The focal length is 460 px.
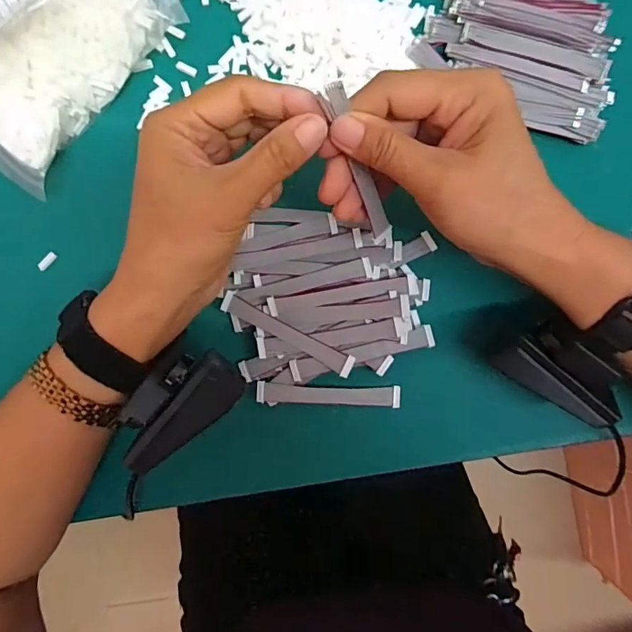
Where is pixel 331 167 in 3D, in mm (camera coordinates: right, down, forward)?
(7, -72, 228)

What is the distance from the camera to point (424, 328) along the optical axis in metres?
0.286

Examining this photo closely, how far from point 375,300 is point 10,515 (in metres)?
0.234

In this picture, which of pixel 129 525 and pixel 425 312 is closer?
pixel 425 312

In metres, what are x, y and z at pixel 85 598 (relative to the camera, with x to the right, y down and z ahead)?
(-0.548, 0.672, 1.083)

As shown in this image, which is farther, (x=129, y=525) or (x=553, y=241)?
(x=129, y=525)

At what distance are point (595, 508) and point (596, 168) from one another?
0.742 metres

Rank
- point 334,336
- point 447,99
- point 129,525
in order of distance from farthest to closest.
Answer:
point 129,525 → point 334,336 → point 447,99

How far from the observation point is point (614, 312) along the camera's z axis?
222 millimetres

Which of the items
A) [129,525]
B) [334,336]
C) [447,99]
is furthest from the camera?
[129,525]

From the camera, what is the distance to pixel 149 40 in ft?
0.994

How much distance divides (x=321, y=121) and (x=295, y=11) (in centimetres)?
13.1

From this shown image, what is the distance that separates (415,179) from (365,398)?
141 mm

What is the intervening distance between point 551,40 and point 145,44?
9.90 inches

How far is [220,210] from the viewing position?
0.207m

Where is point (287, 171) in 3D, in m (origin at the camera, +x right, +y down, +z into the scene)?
(-0.013, -0.066, 0.213)

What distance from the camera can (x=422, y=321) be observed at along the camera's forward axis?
0.954 feet

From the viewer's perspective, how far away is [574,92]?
286mm

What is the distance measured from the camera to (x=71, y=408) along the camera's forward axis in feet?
0.750

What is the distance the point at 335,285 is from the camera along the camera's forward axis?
0.929 feet

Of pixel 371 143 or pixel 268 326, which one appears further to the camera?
pixel 268 326

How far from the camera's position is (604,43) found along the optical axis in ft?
0.929

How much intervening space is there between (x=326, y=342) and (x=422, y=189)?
115mm
